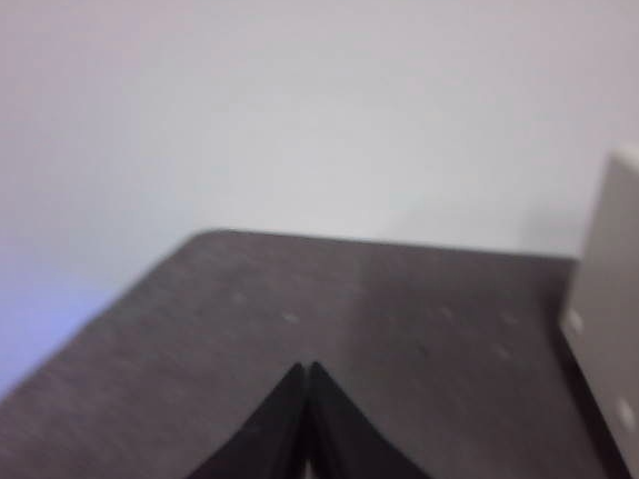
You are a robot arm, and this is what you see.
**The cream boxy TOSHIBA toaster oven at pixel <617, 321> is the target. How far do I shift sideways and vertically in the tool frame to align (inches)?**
right 8.7 inches / down 4.0 inches

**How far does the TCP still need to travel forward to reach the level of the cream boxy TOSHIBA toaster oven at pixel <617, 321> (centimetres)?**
approx. 22.0 centimetres

